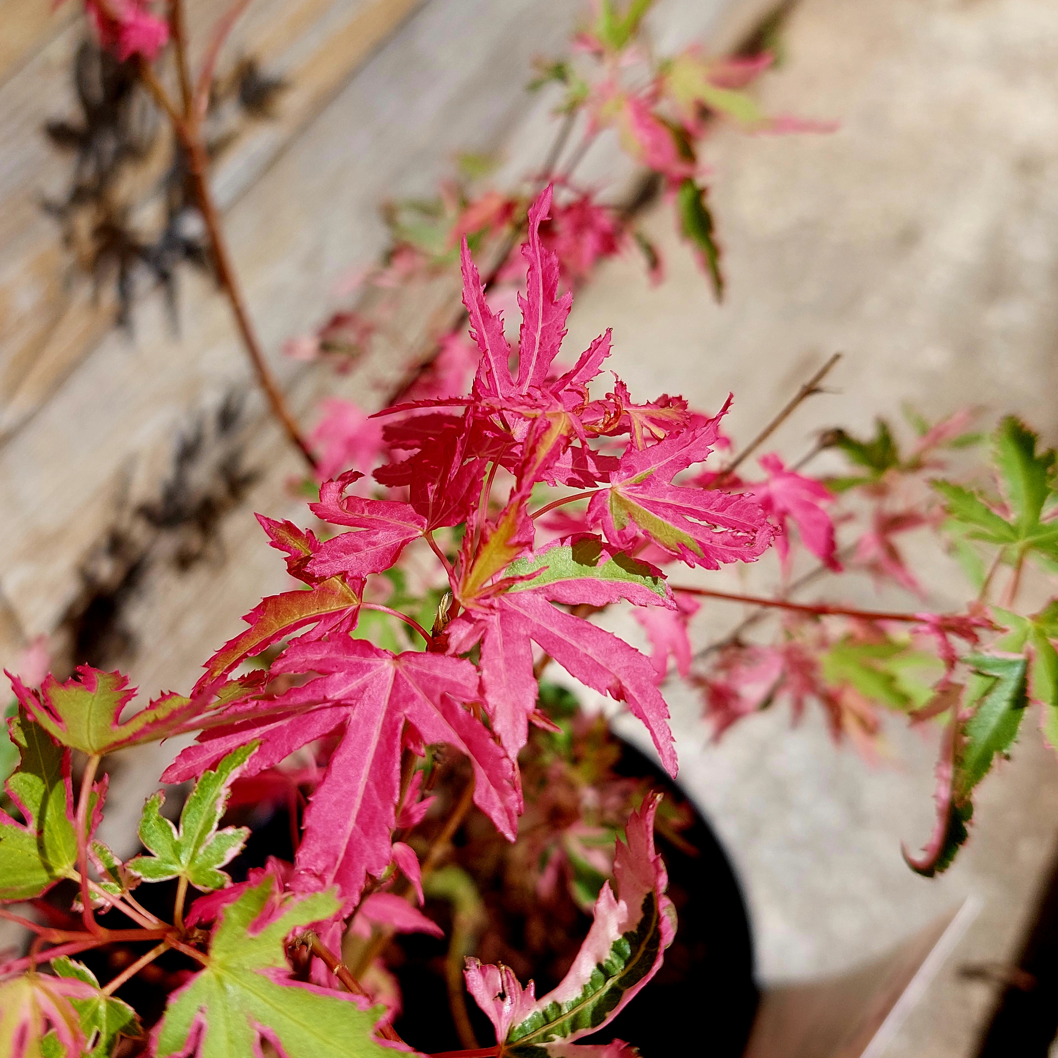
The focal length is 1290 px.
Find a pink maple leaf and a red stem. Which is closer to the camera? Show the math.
Pink maple leaf: pixel (365, 747), depth ~ 17.4 cm
Red stem: pixel (799, 606), depth ~ 23.0 cm
Comparison: 17.4 < 23.0
Closer: pink maple leaf
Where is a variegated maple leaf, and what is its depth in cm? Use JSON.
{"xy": [584, 993], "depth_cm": 19.5}
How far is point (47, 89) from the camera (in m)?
0.302
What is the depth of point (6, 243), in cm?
31.3
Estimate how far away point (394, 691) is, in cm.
17.7
